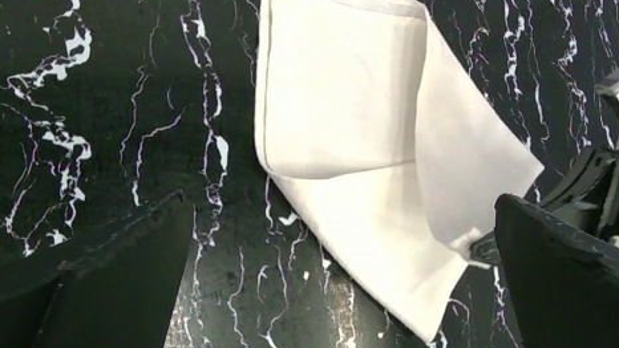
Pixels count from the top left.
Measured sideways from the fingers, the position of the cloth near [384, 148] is 30 mm right.
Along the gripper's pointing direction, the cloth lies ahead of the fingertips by 227 mm.
